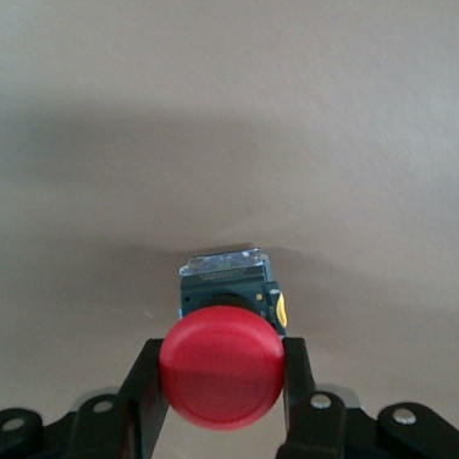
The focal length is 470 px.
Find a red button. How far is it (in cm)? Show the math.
Location: (222, 355)
Endpoints: (160, 368), (283, 368)
Span in the image = 283 - 160 = 123 px
Real span ≈ 3.6 cm
Depth = focal length · real span / span in the image = 470 · 3.6 / 123 = 13.8 cm
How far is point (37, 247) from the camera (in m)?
0.22
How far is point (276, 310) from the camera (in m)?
0.17
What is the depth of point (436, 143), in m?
0.22
